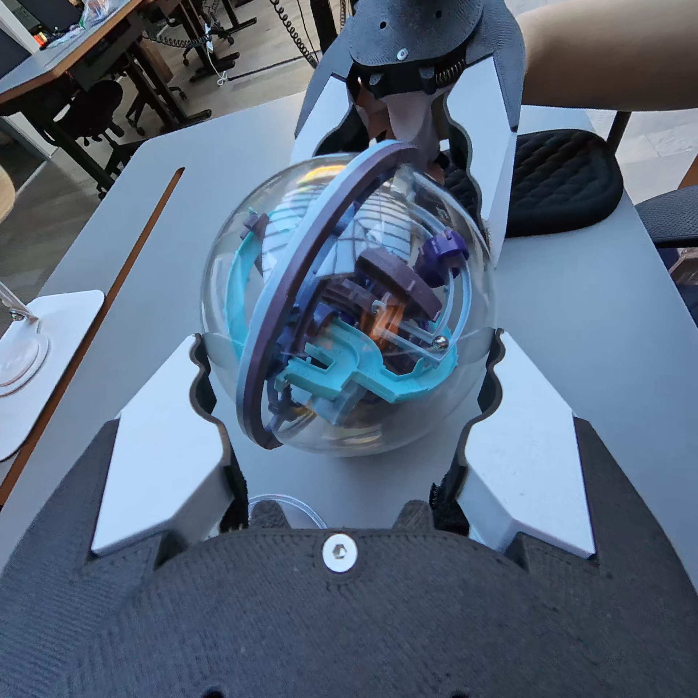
Weighing the grey table at x=566, y=302 against point x=320, y=350 for camera distance, the nearer is point x=320, y=350.
The direct distance between the grey table at x=566, y=302 and point x=143, y=439 works out to 0.279 metres.
From the lens, point x=172, y=50 is about 4.029 metres away.
Point x=453, y=648 is at a depth of 0.040 metres.
The Euclidean distance from point x=320, y=350 to point x=172, y=50 measures 6.180 metres.
The z-distance from the camera to point x=143, y=439 is 0.075 metres.
The range from the camera to point x=695, y=54 is 0.201 metres.
